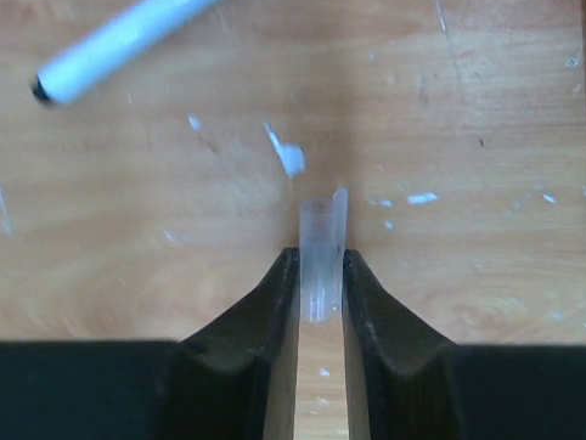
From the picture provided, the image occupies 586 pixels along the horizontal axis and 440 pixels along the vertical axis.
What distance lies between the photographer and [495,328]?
16.1 cm

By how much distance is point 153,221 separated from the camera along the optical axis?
153 millimetres

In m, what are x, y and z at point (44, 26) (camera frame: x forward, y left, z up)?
(0.127, 0.066, 0.051)

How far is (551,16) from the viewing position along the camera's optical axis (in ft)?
0.368

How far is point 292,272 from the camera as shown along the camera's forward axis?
0.123m

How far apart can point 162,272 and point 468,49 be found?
0.117 metres

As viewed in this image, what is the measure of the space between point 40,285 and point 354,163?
0.382 feet

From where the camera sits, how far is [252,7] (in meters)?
0.119

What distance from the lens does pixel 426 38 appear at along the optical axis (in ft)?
0.388

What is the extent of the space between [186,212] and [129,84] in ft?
0.135

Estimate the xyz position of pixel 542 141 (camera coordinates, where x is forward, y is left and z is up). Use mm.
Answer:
(128, -71, 22)

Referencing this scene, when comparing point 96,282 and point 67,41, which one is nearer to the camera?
point 67,41

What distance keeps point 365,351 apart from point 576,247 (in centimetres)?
10.5

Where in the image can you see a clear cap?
(321, 237)

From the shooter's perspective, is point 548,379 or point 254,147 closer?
point 548,379

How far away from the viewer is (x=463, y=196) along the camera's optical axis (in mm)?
138

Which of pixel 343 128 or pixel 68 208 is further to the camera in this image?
pixel 68 208

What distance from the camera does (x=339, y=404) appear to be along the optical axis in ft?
0.607
